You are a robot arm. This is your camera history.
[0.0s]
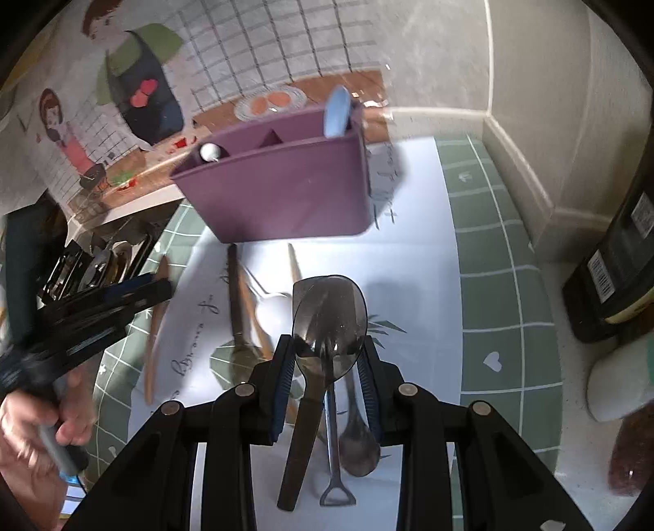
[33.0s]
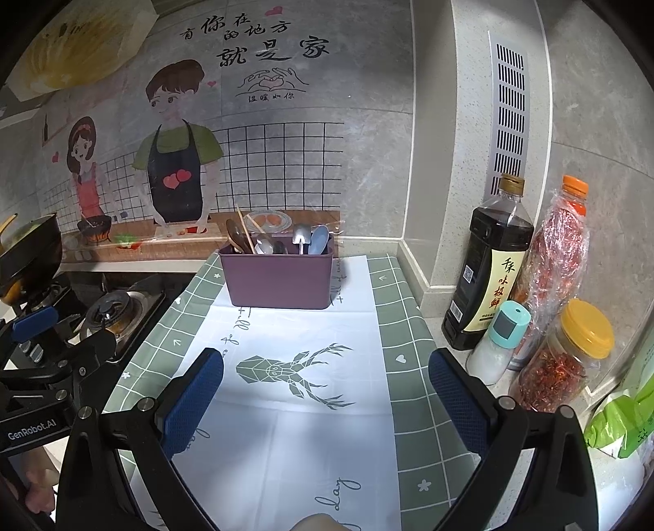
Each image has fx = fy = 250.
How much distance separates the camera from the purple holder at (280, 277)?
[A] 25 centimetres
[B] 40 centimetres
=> B
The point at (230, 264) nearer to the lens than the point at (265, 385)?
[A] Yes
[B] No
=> B
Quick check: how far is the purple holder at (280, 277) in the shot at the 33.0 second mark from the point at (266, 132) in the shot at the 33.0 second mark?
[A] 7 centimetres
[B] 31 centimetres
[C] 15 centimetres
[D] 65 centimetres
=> B
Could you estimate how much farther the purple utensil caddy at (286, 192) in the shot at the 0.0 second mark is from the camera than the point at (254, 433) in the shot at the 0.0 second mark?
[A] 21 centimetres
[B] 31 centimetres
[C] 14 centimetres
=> C
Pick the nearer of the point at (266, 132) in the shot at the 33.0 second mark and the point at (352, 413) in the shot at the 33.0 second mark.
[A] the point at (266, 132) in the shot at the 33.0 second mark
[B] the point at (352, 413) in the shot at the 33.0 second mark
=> B
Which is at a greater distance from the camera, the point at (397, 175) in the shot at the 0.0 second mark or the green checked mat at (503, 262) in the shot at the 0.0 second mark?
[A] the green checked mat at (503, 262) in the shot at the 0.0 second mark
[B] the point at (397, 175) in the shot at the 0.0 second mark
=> B
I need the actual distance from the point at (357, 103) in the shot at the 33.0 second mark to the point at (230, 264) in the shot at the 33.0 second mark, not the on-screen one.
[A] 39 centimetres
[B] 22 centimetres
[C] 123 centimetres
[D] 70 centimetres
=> A
